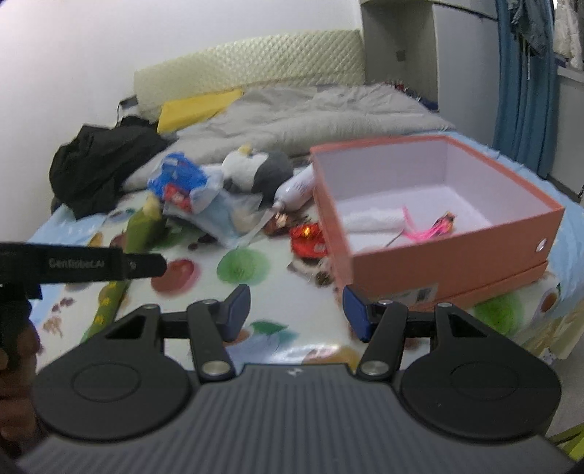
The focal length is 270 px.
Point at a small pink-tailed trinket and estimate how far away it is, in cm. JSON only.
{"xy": [434, 226], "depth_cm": 40.9}
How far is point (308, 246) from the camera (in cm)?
42.0
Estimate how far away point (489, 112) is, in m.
1.79
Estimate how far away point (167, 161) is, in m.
0.46
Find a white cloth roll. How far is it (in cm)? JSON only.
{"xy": [372, 220], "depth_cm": 43.8}
